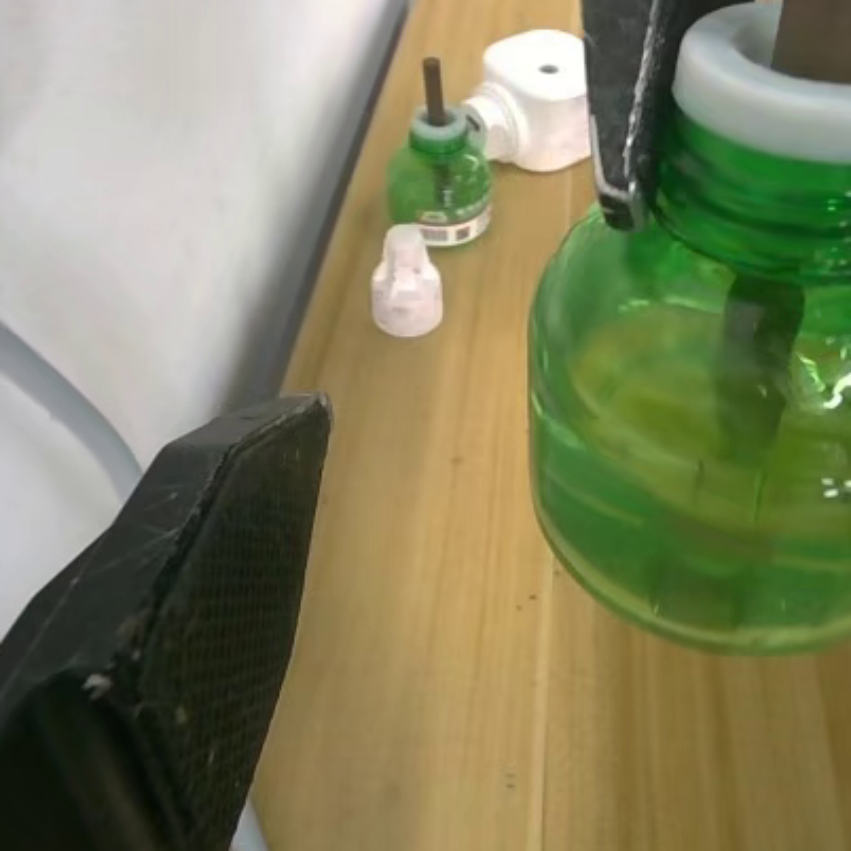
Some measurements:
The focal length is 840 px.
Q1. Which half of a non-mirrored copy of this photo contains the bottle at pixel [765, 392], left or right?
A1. right

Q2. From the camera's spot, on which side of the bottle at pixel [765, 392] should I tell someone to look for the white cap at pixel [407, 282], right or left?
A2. left

